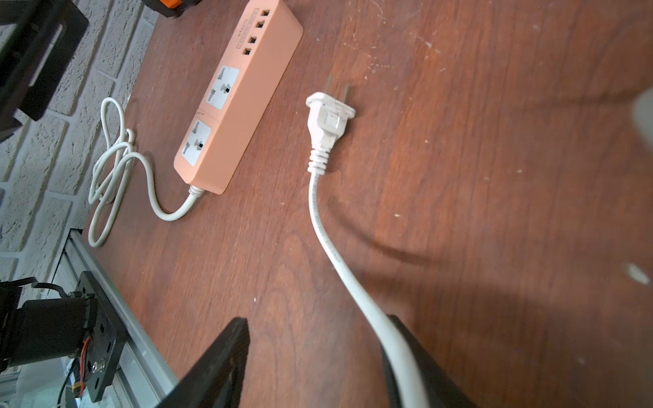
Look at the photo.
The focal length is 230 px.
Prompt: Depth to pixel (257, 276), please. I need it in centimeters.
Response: 16.5 cm.

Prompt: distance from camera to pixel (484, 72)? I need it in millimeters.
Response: 110 mm.

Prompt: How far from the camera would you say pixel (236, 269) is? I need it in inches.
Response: 7.1 in.

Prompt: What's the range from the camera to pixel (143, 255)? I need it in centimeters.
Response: 27.7 cm.

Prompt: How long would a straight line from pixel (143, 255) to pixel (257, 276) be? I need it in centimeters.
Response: 20.0 cm.

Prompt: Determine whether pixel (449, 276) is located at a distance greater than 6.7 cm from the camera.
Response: Yep.

